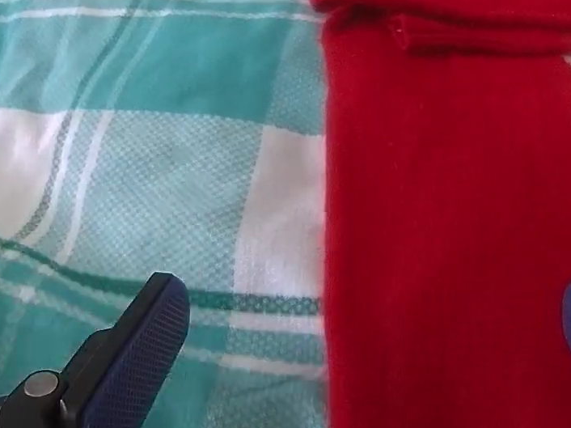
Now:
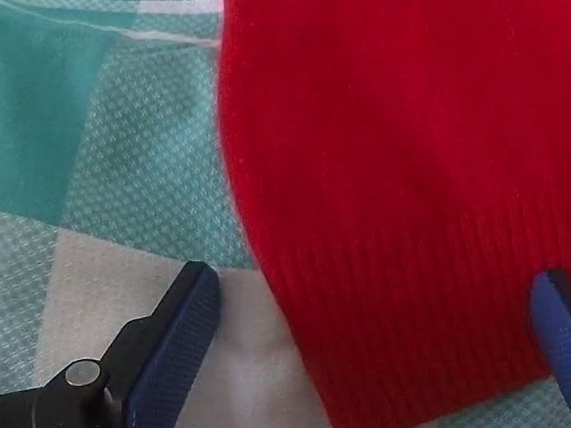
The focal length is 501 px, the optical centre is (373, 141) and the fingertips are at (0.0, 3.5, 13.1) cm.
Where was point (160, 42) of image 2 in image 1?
[261, 376]
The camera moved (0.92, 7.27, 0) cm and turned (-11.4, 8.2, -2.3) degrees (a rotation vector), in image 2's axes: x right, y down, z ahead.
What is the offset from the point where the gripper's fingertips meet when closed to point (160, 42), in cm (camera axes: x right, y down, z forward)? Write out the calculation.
Same point in image 1: (261, 376)
Lens distortion: too large to triangulate
Estimated depth ≈ 14.3 cm
Right of the camera ≈ -6.6 cm
Down from the camera ≈ -3.1 cm
Offset = (right, down, depth) - fingertips = (-6.6, -3.1, 14.3) - (0.0, 3.5, 13.1) = (-6.6, -6.6, 1.2) cm
If I closed now, would that point be between the fingertips? no
